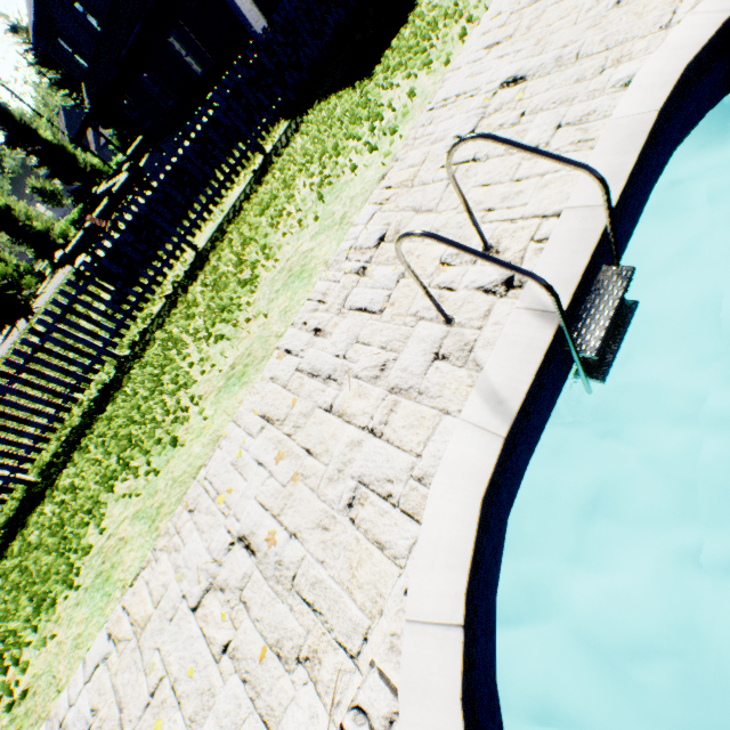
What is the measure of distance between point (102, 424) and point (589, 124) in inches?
289

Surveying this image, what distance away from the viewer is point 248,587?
105 inches

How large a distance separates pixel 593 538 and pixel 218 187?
8599 millimetres

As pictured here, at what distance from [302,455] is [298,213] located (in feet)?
13.0

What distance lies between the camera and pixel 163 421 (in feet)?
15.6

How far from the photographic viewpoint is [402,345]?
2918 mm

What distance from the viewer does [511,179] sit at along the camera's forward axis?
3076 millimetres

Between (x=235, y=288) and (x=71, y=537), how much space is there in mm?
3932

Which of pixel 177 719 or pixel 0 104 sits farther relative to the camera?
pixel 0 104

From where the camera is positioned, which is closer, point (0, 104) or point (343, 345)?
point (343, 345)

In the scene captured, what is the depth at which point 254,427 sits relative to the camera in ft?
11.6

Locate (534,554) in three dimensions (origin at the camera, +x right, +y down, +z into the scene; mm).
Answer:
(1391, 1560, 2998)

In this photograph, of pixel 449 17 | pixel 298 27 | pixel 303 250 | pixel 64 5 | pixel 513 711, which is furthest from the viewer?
pixel 64 5

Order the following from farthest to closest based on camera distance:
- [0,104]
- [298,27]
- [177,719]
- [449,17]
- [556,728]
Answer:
[0,104] > [298,27] > [449,17] > [556,728] > [177,719]

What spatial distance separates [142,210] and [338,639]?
300 inches

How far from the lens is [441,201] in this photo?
349 centimetres

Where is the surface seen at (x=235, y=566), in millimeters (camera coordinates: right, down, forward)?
(-1009, 1569, 2844)

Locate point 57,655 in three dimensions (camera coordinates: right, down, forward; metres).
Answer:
(-3.18, 3.00, 3.77)

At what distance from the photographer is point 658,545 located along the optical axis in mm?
3363

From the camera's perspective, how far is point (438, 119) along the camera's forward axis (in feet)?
14.0

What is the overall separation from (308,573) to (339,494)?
533mm

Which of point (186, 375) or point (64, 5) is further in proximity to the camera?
point (64, 5)

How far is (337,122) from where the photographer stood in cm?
637
